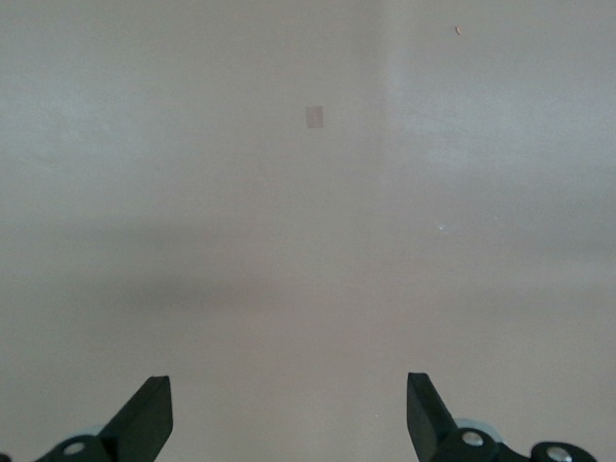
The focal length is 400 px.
point (434, 419) distance to camera: 115mm.
point (502, 108) distance to camera: 561mm.
point (426, 30) distance to camera: 544mm.
point (532, 252) distance to camera: 592mm.
point (53, 354) distance to camera: 615mm.
point (33, 315) distance to camera: 606mm.
